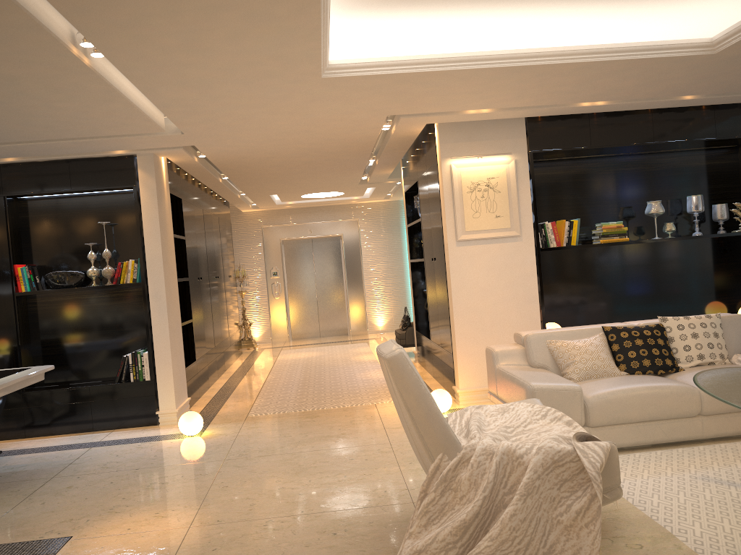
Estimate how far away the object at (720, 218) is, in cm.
661.5
